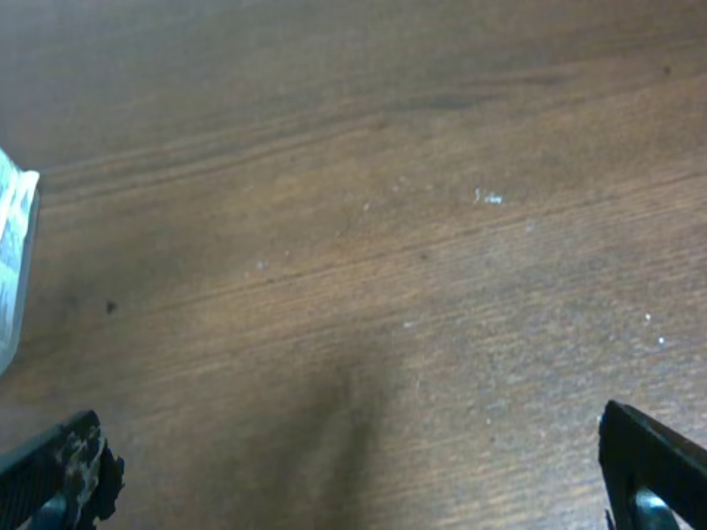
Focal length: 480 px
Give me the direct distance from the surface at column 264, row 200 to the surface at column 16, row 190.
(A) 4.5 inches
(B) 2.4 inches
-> A
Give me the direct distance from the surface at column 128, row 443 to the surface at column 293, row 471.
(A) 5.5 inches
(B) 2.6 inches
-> B
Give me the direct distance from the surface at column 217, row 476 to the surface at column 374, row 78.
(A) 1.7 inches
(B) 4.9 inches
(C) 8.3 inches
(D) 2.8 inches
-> C
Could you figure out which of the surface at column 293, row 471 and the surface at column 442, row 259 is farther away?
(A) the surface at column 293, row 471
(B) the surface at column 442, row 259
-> B
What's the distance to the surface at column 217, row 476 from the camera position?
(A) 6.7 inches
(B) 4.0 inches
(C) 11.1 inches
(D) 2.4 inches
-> A
